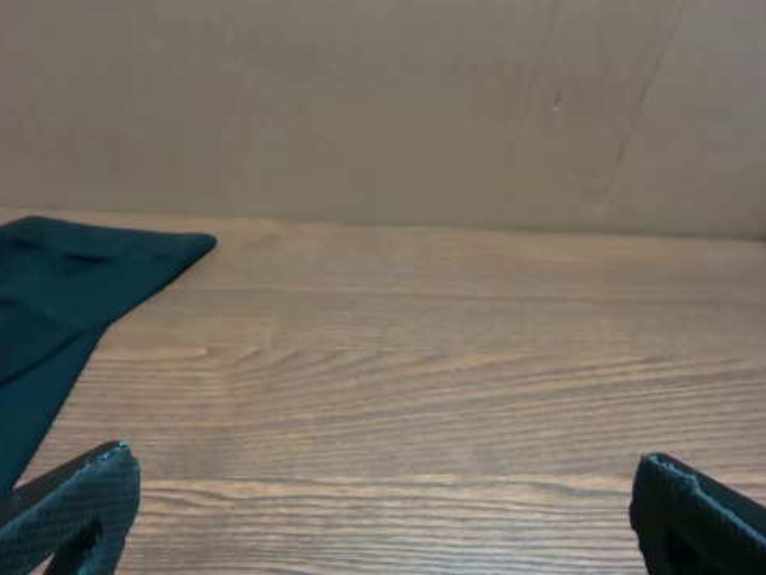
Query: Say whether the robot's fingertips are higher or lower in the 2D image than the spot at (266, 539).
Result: higher
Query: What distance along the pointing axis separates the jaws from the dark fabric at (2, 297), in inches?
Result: 11.1
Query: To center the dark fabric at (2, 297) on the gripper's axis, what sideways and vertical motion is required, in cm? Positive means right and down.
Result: -30.0, 10.9
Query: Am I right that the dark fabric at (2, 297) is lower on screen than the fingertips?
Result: no
